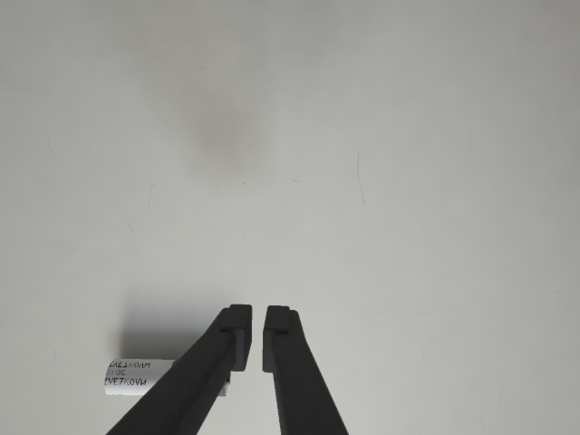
Operator: For this image, determine the depth of the battery at [140, 376].
Robot: The battery at [140, 376] appears at a camera distance of 14.4 centimetres.
Operator: how far away is point [168, 93] from the battery at [140, 376]
Robot: Taking depth into account, the battery at [140, 376] and point [168, 93] are 11.9 centimetres apart.
Operator: Estimate how far from the lens point [237, 383] is.
Robot: From the viewpoint of this photo, point [237, 383] is 16.0 centimetres away.
Operator: What depth does the camera see point [121, 171] at?
Robot: Point [121, 171] lies at roughly 14.5 centimetres from the camera.
Operator: Please tell me the depth of point [320, 294] as seen from the camera.
Robot: Seen from the camera, point [320, 294] lies at a depth of 15.7 centimetres.
Operator: Is point [554, 311] located more distant from the camera compared to point [72, 22]? (yes/no)
Robot: yes
